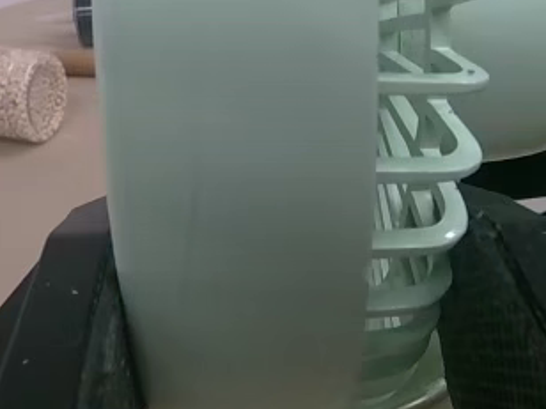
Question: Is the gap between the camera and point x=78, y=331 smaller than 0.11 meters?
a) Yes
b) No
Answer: a

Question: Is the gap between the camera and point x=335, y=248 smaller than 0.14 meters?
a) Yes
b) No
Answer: a

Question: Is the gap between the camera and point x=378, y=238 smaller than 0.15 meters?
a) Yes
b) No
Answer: a

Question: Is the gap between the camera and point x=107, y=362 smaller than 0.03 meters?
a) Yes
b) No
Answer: b

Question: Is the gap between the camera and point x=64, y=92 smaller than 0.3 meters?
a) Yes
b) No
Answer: b

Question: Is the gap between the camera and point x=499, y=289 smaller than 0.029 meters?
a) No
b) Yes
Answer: a

